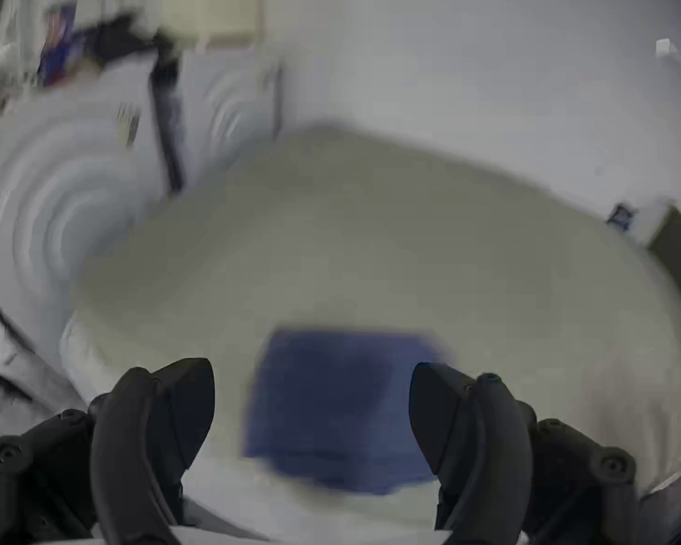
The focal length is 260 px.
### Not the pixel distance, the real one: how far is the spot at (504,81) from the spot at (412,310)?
around 1.033 metres

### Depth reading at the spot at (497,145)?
around 0.920 metres

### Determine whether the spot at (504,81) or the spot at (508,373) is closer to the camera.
the spot at (508,373)

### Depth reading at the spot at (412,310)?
around 0.425 metres

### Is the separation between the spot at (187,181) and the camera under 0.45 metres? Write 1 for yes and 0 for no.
0

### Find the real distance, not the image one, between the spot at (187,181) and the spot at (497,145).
around 1.219 metres

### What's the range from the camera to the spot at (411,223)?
around 0.603 metres

